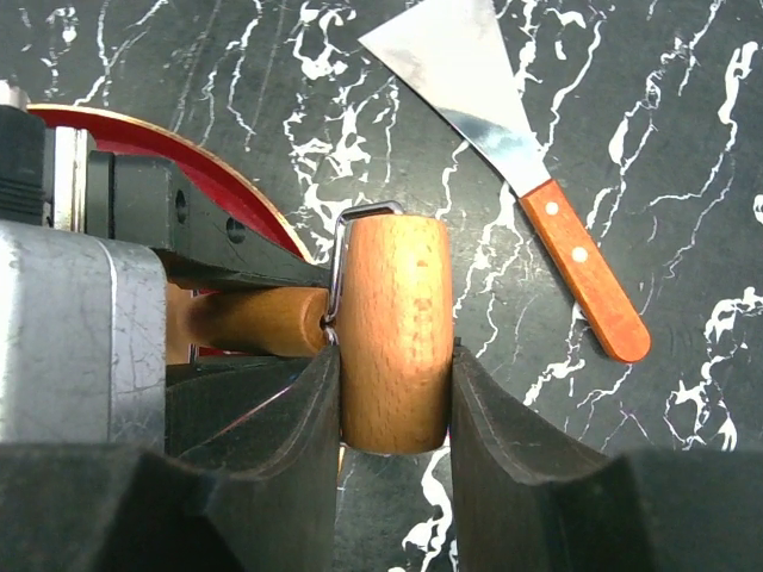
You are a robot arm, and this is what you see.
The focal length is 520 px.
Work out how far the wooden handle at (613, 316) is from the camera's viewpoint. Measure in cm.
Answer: Approximately 29.4 cm.
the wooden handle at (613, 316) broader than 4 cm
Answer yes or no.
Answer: No.
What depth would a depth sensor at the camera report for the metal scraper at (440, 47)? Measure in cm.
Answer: Approximately 29.5 cm.
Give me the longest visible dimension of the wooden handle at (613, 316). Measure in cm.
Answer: Approximately 11.3 cm.
